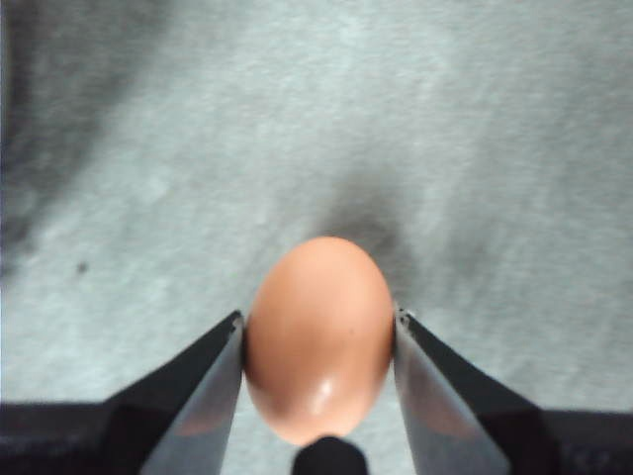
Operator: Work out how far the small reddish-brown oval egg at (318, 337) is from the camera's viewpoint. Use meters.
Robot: The small reddish-brown oval egg at (318, 337) sits about 0.109m away.
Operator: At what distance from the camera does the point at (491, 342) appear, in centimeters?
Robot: Close to 14.7cm.
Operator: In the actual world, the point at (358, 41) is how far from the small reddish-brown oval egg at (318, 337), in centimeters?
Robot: Estimated: 10.8cm.
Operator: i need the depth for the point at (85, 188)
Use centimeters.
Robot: 16.8cm, roughly.
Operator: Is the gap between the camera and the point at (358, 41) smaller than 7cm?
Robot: no
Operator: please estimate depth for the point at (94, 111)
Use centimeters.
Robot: It's 17.0cm away.
